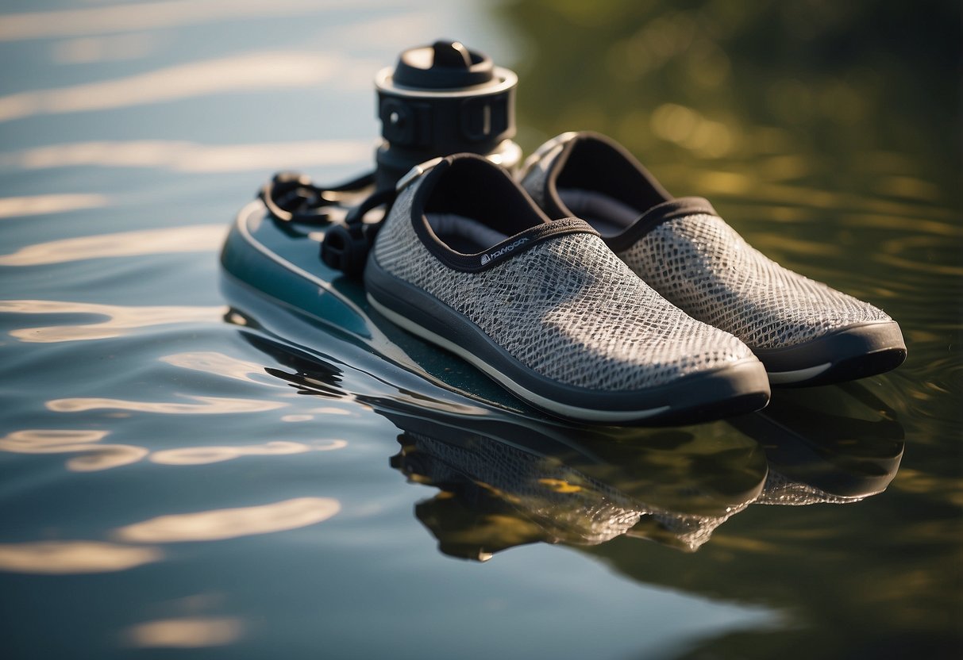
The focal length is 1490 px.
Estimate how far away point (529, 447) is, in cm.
83.7
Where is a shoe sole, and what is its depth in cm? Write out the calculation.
Location: (556, 394)
Endpoints: (371, 305), (764, 406)
Size in pixels = √((764 - 371)² + (406 - 305)²) = 406 px
Real size ≈ 22.6 cm
Depth = focal length · real size / size in pixels = 1490 · 22.6 / 406 = 82.9 cm
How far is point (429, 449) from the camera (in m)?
0.839
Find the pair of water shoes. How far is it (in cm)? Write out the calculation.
Location: (606, 290)
Endpoints: (379, 233), (895, 364)
Size in pixels = √((895 - 379)² + (364 - 233)²) = 532 px
Real size ≈ 31.2 cm
Depth = focal length · real size / size in pixels = 1490 · 31.2 / 532 = 87.4 cm
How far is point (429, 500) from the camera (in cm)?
79.5
